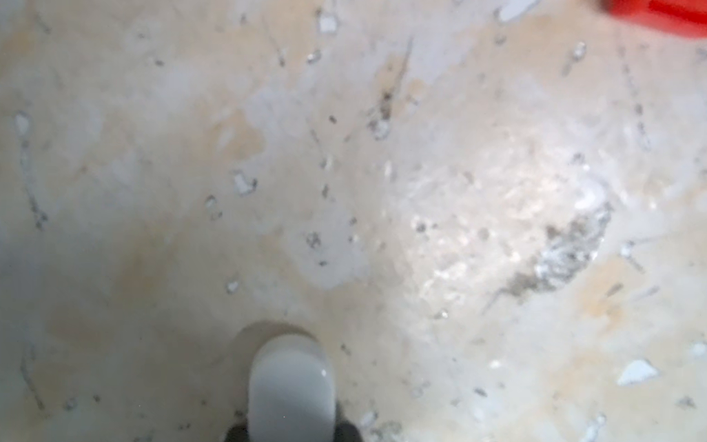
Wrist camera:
[request] How far is the table at (89, 127) from me, looking through this camera (millimetres)?
[reply] approx. 70 millimeters
[request] distance from camera to the spot at pixel (78, 116) (millimetres)?
[reply] approx. 69 millimeters
[request] Estimate, in the real 3D scene, the distance from the spot at pixel (61, 145) to the table at (89, 127). (Unit: millimetres)
[reply] approx. 5 millimeters
[request] What's the camera depth reading for the spot at pixel (1, 309) (millimetres)?
[reply] approx. 78 millimeters
